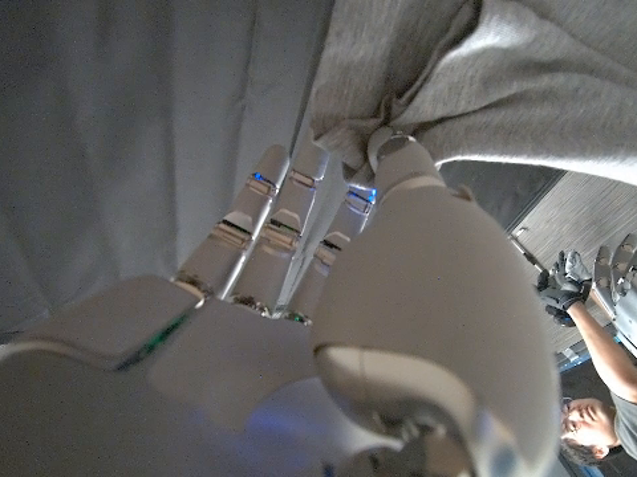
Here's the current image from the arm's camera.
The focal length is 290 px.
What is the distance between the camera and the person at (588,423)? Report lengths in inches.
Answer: 45.6
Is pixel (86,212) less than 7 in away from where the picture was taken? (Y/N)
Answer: N
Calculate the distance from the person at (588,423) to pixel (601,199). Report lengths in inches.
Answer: 39.4
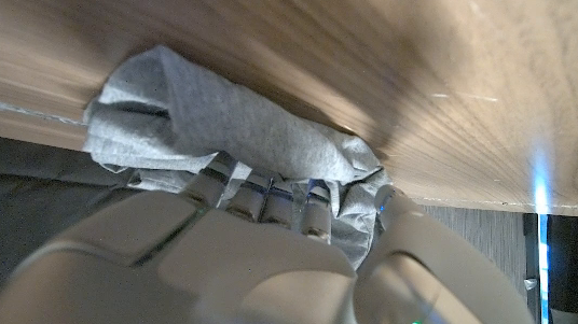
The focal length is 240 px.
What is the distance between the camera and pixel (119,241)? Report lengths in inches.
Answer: 2.3
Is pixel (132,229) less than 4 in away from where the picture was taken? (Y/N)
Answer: Y
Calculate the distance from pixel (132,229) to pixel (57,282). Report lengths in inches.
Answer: 0.6
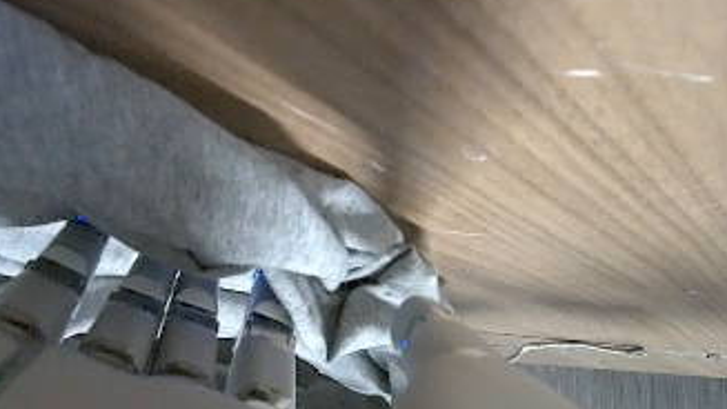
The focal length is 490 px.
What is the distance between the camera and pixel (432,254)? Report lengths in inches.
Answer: 9.0
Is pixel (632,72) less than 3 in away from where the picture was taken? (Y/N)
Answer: N
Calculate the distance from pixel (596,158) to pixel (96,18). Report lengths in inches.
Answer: 4.6
